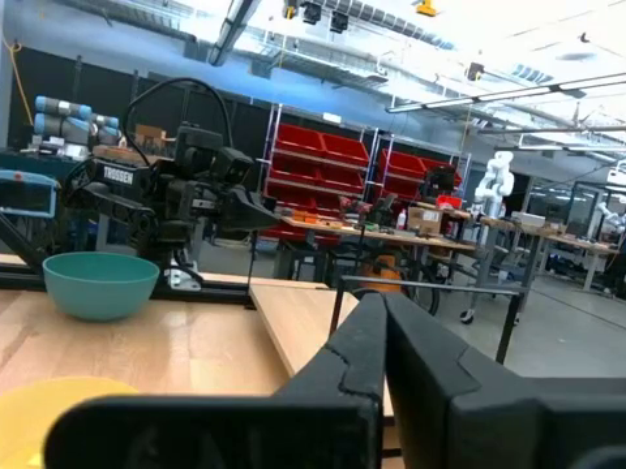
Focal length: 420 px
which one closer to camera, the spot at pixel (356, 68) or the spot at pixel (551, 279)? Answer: spot at pixel (356, 68)
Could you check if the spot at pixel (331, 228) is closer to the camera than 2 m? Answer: no
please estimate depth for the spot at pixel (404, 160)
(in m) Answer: 4.8
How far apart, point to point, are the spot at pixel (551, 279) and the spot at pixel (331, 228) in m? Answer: 4.3
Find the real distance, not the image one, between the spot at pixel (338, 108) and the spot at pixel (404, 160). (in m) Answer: 1.1
